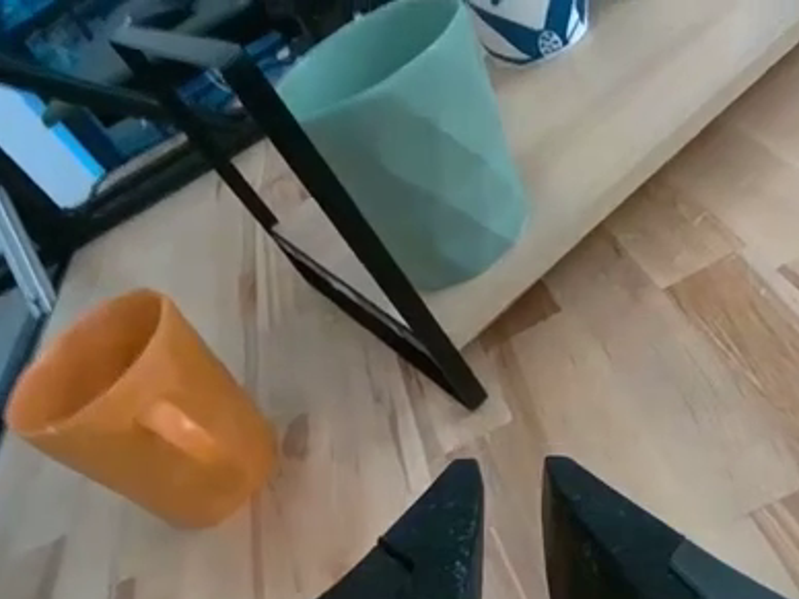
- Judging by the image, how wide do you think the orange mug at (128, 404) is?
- 76 mm.
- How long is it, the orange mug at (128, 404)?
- 120 mm.
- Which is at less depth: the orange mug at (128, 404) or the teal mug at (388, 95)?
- The teal mug.
